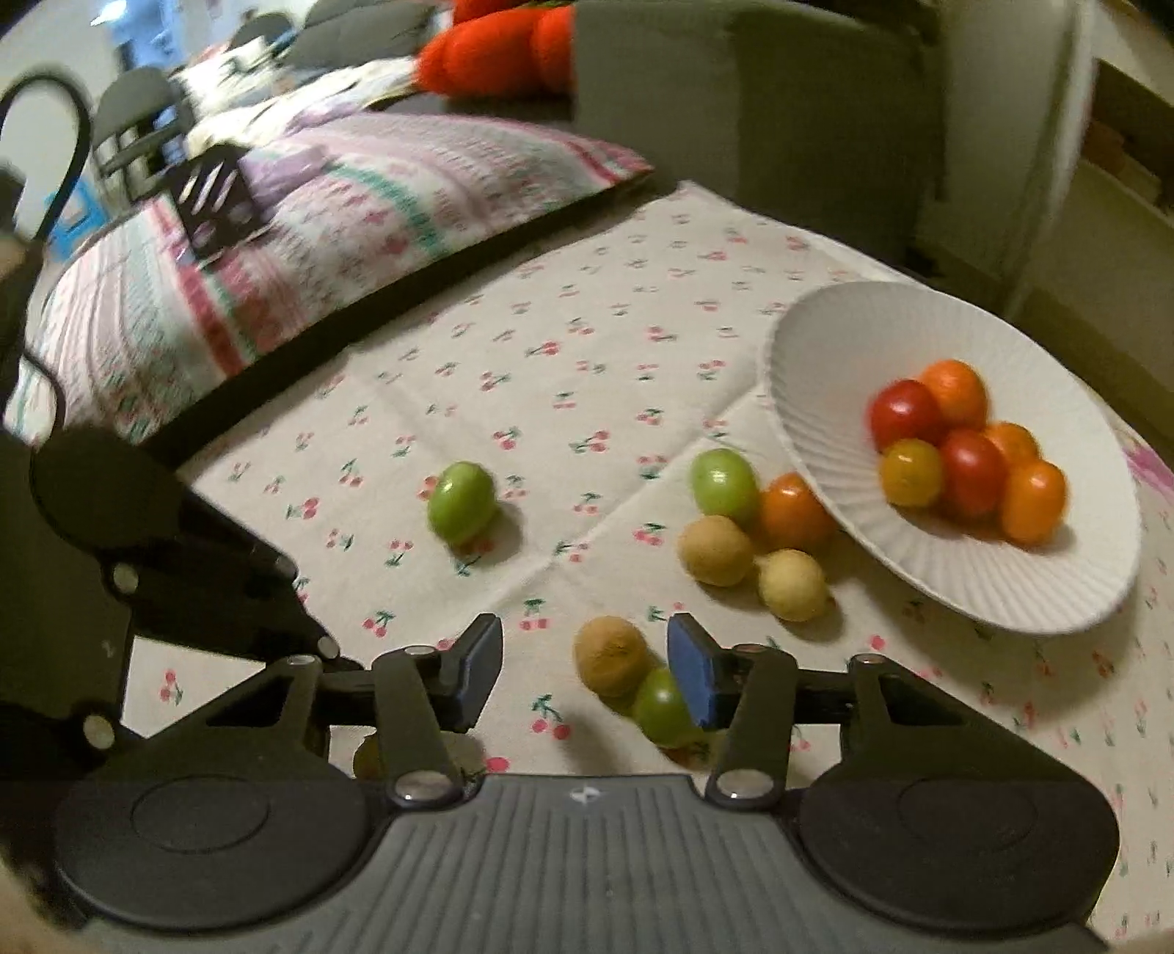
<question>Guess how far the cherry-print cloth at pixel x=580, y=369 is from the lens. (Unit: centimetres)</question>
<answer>~28.7 cm</answer>
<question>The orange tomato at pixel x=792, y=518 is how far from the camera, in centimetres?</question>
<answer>~19.5 cm</answer>
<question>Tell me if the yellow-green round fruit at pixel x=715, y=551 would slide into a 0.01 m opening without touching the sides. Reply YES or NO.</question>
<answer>NO</answer>
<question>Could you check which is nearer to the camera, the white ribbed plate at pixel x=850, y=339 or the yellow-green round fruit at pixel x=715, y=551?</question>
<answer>the yellow-green round fruit</answer>
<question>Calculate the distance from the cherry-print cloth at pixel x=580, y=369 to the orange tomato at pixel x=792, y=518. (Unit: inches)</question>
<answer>~5.7 in</answer>
